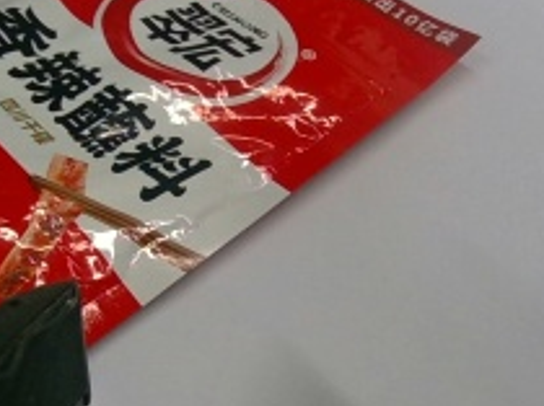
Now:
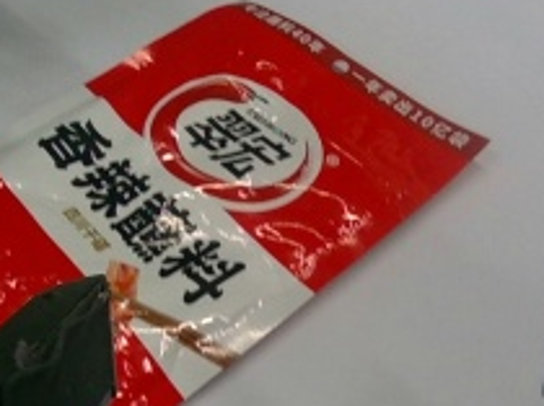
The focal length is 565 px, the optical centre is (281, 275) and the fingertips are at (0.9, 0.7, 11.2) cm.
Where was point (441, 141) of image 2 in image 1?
[427, 38]
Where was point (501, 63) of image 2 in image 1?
out of view
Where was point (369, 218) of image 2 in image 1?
[349, 116]
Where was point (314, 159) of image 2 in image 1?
[288, 53]
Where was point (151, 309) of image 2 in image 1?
[102, 205]
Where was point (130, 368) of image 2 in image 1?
[77, 269]
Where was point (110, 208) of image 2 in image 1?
[54, 100]
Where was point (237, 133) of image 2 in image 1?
[200, 26]
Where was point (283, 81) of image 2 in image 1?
out of view
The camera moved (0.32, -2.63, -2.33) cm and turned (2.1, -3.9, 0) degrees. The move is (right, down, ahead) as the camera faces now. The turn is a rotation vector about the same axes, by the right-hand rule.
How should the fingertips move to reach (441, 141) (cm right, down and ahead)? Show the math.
Match in image 1: (427, 38)
Lens distortion: small
Without the rotation = (427, 38) rotated by (-2.1, 3.9, 0) degrees = (466, 58)
Shift in y = 58 - 141 = -83 px
Pixels from centre = 58 - 275 = -217 px
Depth = (focal length * move down - pixels from centre * move ahead) / shift = (565 * (-2.63) - (-217) * (-2.33)) / (-83) = (-1485.95 - 505.61) / (-83) = -1991.56 / (-83) = 24.0 cm
Right of the camera = (x - centre x) * depth / focal length = (441 - 281) * 24.0 / 565 = 6.8 cm
Down from the camera = (y - centre y) * depth / focal length = (141 - 275) * 24.0 / 565 = -5.7 cm
From the fingertips = (right, down, depth) - fingertips = (6.8, -5.7, 24.0) - (0.9, 0.7, 11.2) = (5.9, -6.4, 12.8) cm
Is that point where the fingertips would close? no
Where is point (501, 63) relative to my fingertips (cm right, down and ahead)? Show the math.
Match in image 1: out of view, so can't triangulate
Estimated depth ~ 27.5 cm
Right of the camera = (x - centre x) * depth / focal length = (501 - 281) * 27.5 / 565 = 10.7 cm
Down from the camera = (y - centre y) * depth / focal length = (63 - 275) * 27.5 / 565 = -10.3 cm
From the fingertips = (right, down, depth) - fingertips = (10.7, -10.3, 27.5) - (0.9, 0.7, 11.2) = (9.8, -11.0, 16.3) cm
Is that point where the fingertips would close? no
